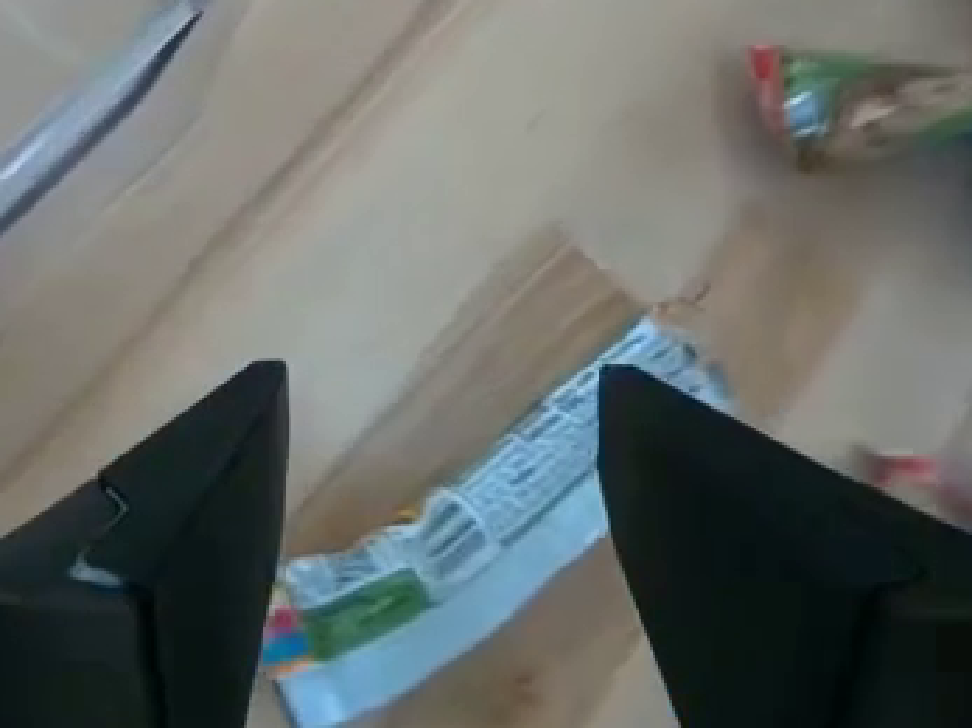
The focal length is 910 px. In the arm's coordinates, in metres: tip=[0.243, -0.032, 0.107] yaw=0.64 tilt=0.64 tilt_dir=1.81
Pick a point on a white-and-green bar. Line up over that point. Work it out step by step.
White-and-green bar: at (480, 544)
Going straight down, the gripper lands at: (277, 430)
Offset right in the picture ≈ 0.039 m
Offset up in the picture ≈ -0.025 m
Picture right, in the arm's axes = (cos(yaw), sin(yaw)) = (cos(0.64), sin(0.64)) = (0.802, 0.597)
Picture up, in the arm's axes = (-sin(yaw), cos(yaw)) = (-0.597, 0.802)
Move = offset right * picture right + offset up * picture up = 0.039 * (0.802, 0.597) + (-0.025) * (-0.597, 0.802) = (0.046, 0.003) m
Target = tip + move = (0.243, -0.032) + (0.046, 0.003) = (0.289, -0.029) m
Distance to move = sqrt(0.046^2 + 0.003^2) = 0.046 m
Lined up to begin with (within 0.02 m)? 0.046 >= 0.02, so no
